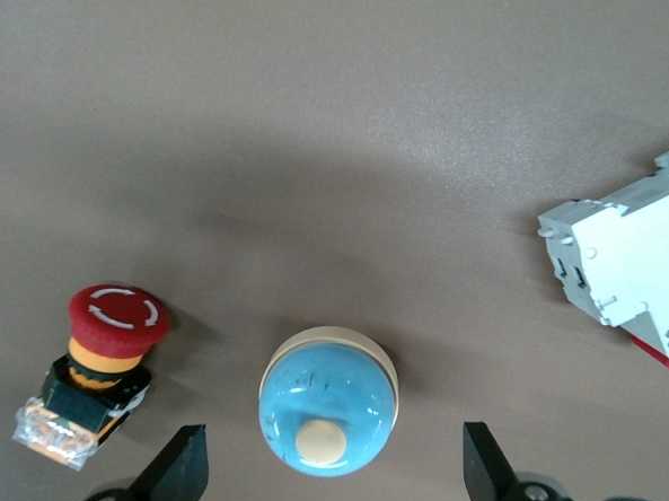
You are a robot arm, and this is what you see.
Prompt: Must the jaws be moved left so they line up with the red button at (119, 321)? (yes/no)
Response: Yes.

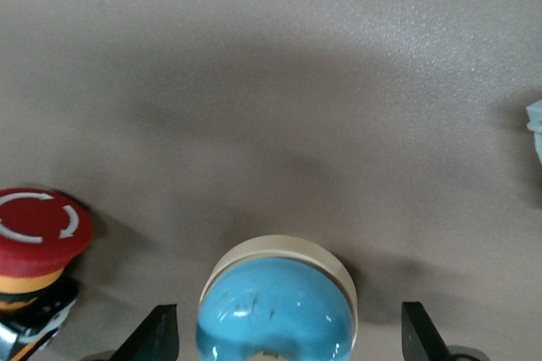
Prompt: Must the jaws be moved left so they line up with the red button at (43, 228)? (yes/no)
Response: Yes.

